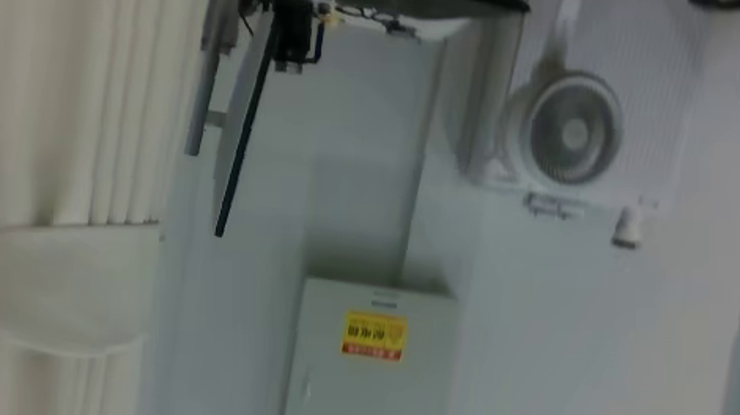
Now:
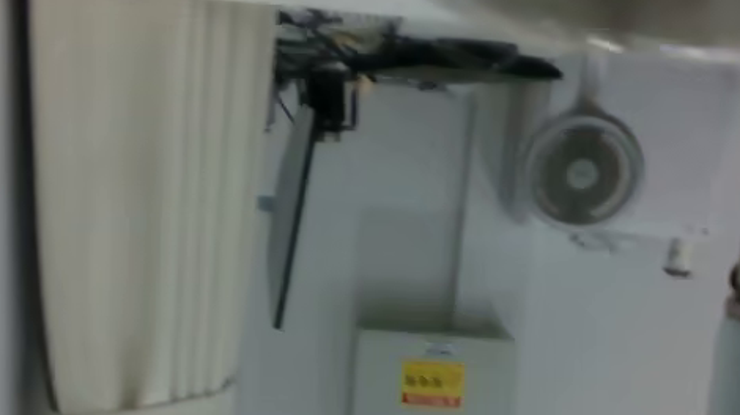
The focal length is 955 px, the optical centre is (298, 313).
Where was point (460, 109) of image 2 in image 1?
[427, 61]
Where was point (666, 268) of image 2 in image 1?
[614, 238]
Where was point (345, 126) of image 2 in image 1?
[308, 59]
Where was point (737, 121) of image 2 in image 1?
[696, 98]
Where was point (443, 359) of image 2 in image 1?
[387, 312]
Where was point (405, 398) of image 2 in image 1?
[346, 347]
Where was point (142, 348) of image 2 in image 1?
[61, 160]
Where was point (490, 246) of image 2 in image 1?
[443, 203]
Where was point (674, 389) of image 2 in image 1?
[610, 361]
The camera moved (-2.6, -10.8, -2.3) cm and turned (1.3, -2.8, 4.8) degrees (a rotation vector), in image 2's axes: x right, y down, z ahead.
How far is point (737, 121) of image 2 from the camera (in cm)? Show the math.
Match in image 1: (696, 98)
Lens distortion: small
Corrected for the turn = (696, 98) rotated by (-1.3, 2.8, -4.8) degrees = (731, 81)
Disparity in y = 81 - 121 = -40 px
Pixels from centre = 81 - 313 = -232 px
Depth = (focal length * move down - pixels from centre * move ahead) / disparity = (955 * (-10.8) - (-232) * (-2.3)) / (-40) = (-10314 - 533.6) / (-40) = -10847.6 / (-40) = 271.2 cm
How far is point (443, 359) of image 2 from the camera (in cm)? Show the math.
Match in image 1: (387, 312)
Lens distortion: small
Corrected for the turn = (387, 312) rotated by (-1.3, 2.8, -4.8) degrees = (435, 324)
Disparity in y = 324 - 359 = -35 px
Pixels from centre = 324 - 313 = 11 px
Depth = (focal length * move down - pixels from centre * move ahead) / disparity = (955 * (-10.8) - 11 * (-2.3)) / (-35) = (-10314 - (-25.3)) / (-35) = -10288.7 / (-35) = 294.0 cm
